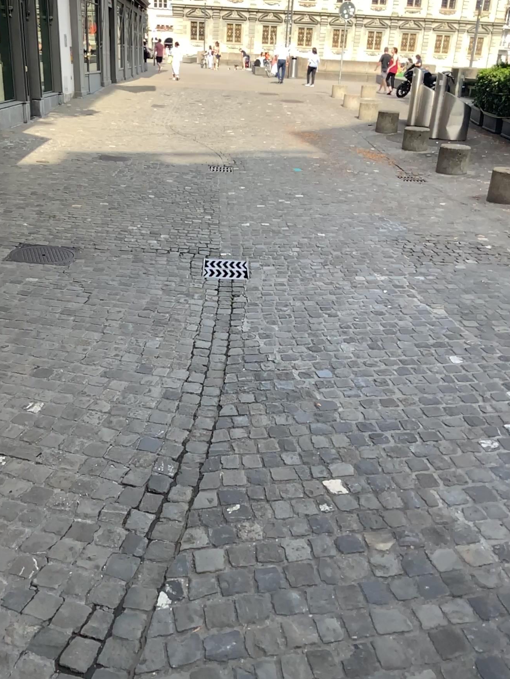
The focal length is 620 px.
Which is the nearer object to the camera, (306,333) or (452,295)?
(306,333)

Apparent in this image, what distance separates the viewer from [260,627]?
1.85 meters

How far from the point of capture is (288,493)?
8.01 feet

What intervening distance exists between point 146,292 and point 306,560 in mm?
2645

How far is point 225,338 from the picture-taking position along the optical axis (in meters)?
3.76

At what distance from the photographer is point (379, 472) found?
8.42ft

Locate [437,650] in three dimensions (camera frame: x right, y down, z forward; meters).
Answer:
(0.52, 0.89, 1.81)

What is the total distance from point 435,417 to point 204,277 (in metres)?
2.31

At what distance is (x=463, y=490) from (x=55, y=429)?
173cm

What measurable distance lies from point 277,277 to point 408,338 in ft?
4.36

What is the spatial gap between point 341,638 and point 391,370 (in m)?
1.79

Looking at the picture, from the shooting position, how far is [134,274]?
465 cm

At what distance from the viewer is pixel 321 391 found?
3205mm

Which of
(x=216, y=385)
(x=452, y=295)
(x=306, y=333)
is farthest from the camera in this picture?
(x=452, y=295)

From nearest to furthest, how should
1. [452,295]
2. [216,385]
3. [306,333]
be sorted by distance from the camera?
[216,385]
[306,333]
[452,295]

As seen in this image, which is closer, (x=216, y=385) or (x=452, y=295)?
(x=216, y=385)

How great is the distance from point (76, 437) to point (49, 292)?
1.79 m

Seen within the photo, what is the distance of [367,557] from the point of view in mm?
2135

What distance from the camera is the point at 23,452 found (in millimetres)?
2554

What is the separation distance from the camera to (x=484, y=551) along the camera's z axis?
2.17 m

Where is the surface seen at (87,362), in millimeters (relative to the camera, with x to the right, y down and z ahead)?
(-896, 121, 3311)

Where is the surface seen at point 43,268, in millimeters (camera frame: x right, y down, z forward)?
(-1585, -530, 4614)
